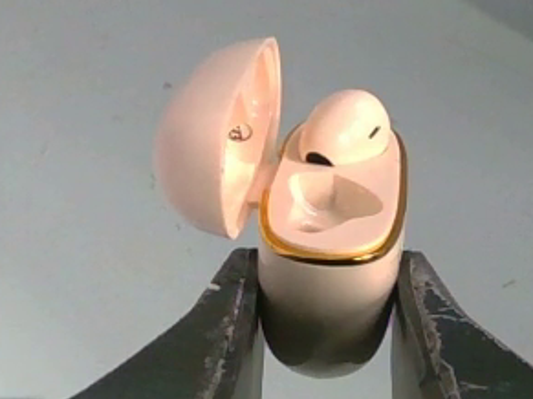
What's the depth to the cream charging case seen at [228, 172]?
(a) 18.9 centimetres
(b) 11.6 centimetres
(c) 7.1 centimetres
(b) 11.6 centimetres
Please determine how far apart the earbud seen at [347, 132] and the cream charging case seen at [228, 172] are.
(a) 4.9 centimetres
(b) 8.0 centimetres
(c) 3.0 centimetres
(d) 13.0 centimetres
(c) 3.0 centimetres
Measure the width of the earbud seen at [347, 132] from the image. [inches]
0.6 inches.
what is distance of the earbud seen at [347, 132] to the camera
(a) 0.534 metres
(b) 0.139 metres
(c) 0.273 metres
(b) 0.139 metres
